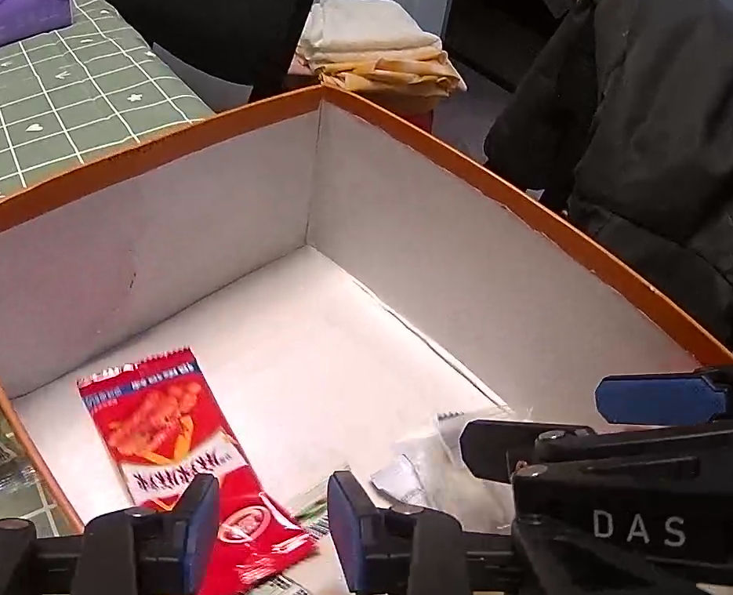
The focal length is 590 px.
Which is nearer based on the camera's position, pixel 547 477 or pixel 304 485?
pixel 547 477

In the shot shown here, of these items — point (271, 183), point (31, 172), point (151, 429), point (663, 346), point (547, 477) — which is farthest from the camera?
point (31, 172)

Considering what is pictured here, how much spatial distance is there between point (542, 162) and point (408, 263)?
54.7 cm

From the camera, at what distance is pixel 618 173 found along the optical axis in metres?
0.539

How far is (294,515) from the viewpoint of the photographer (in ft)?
0.761

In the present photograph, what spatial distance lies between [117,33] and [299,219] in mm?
452

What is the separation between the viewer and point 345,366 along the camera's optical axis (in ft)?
1.030

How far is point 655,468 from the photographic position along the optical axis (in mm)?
102

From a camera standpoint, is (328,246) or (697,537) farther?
(328,246)

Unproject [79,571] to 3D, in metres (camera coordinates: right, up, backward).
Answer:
(-0.041, -0.040, -0.071)

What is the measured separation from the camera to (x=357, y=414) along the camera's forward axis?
11.56 inches

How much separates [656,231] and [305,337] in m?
0.397

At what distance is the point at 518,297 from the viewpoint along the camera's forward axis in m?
0.275

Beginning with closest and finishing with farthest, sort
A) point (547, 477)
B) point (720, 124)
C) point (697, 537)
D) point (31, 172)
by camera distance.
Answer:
point (697, 537) → point (547, 477) → point (31, 172) → point (720, 124)

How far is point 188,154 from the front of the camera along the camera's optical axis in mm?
257

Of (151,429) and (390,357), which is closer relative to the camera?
(151,429)

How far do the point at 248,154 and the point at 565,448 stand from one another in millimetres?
219

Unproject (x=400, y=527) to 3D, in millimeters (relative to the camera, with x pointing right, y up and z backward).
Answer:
(8, -45, -109)

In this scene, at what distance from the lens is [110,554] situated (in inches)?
3.07

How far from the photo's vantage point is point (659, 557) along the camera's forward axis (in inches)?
3.66

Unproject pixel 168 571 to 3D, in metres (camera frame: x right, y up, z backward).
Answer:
(-0.033, -0.048, -0.089)

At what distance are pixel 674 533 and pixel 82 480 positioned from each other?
24.2 cm

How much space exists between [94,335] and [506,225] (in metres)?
0.208
